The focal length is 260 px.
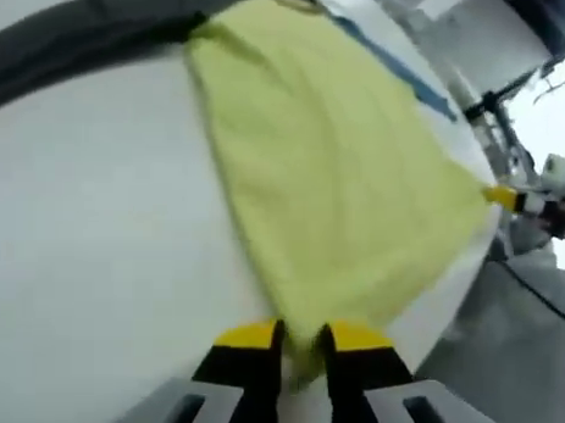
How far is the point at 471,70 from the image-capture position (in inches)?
124.45

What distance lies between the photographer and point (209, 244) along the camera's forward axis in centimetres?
12.3

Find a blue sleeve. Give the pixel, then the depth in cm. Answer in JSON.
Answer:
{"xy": [399, 68], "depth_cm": 41.1}

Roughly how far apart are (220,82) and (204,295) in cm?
13.3

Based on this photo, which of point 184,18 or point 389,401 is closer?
point 389,401

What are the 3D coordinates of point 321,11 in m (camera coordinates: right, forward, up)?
(0.056, 0.322, 0.321)

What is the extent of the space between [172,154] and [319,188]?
9.5cm

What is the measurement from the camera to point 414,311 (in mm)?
182

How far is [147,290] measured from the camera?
0.099 metres

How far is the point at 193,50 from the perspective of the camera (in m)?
0.156

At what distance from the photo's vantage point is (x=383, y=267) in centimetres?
17.6

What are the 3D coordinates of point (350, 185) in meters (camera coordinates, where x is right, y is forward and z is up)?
(0.051, 0.190, 0.019)

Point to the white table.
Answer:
(57, 270)

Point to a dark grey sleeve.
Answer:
(33, 50)

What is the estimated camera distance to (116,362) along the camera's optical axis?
0.258 ft

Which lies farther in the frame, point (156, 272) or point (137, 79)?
point (137, 79)

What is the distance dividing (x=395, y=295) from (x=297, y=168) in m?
0.117

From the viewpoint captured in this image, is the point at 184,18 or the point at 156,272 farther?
the point at 184,18

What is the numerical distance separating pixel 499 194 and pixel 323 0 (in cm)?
47.1

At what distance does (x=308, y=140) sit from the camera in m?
0.182

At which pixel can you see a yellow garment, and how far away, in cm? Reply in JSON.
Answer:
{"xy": [326, 160], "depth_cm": 18.5}
